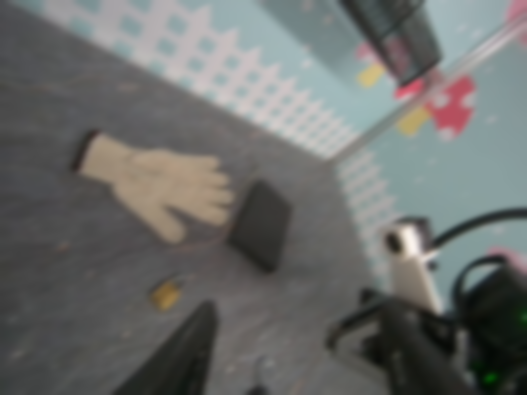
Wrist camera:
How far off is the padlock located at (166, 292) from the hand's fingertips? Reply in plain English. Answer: The distance separating the padlock located at (166, 292) from the fingertips is 260 mm.
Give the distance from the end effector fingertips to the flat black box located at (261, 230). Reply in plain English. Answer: Straight-line range from the fingertips to the flat black box located at (261, 230): 342 mm.
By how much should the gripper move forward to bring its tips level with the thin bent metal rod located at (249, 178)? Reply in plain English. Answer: Projected onto the approach axis, the distance from the fingertips to the thin bent metal rod located at (249, 178) comes to 397 mm.
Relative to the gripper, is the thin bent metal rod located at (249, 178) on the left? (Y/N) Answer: Y
